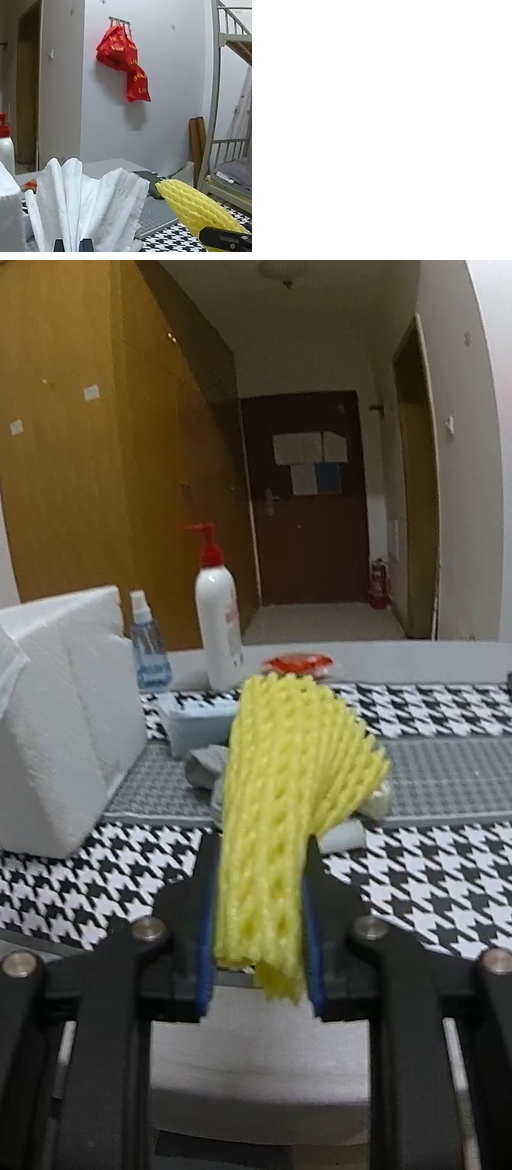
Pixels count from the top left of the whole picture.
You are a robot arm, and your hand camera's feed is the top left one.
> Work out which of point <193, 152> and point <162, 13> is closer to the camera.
Point <162, 13>.
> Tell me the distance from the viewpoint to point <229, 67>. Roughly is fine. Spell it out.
Eight feet.
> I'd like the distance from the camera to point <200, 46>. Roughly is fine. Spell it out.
Eight feet.
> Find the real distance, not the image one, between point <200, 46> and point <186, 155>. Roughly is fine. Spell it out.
Four feet.
